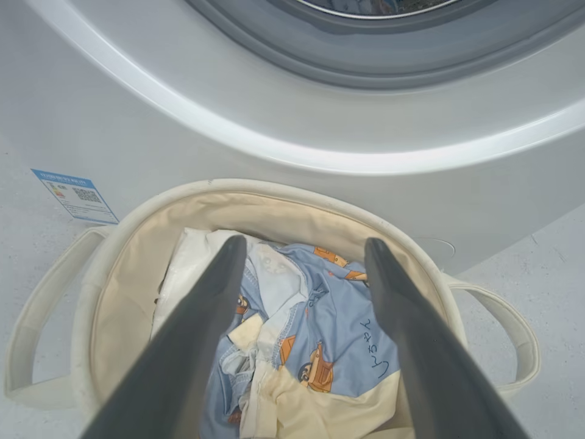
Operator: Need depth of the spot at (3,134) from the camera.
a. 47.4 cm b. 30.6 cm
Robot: b
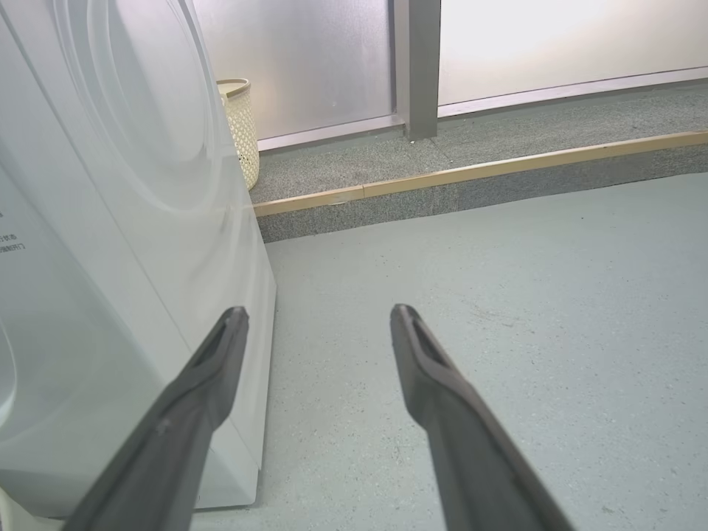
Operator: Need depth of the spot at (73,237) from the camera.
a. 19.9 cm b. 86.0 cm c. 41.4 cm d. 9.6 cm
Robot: a
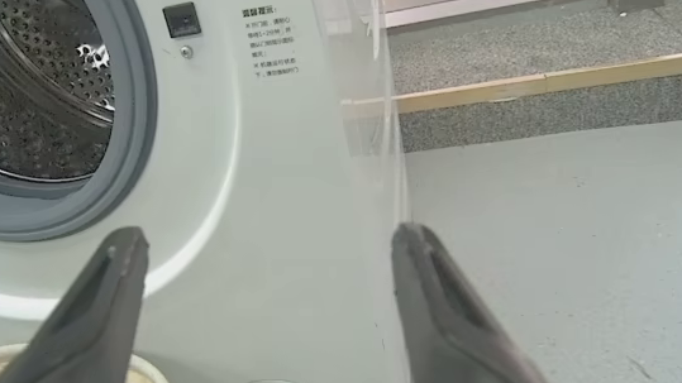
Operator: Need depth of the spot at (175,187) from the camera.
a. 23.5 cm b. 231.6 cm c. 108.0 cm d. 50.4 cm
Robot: d
